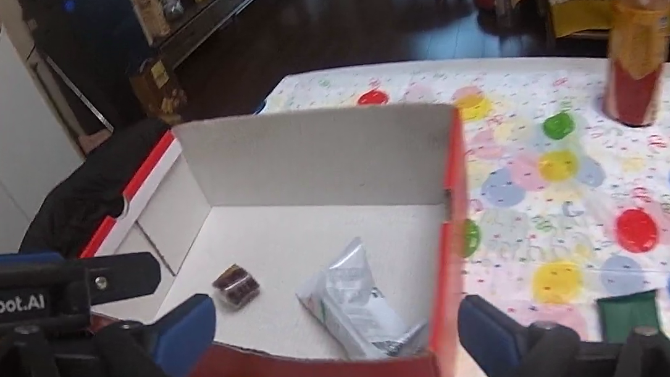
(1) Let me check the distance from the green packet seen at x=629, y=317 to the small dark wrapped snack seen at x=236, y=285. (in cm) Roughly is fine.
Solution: 31 cm.
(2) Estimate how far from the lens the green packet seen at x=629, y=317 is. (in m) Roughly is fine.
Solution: 0.28 m.
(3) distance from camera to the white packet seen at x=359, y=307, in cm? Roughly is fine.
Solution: 34 cm.
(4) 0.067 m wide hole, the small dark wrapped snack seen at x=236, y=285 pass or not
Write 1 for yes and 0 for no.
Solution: 1
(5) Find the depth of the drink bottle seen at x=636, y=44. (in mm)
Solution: 370 mm.
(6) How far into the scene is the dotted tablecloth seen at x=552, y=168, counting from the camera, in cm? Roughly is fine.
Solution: 42 cm.
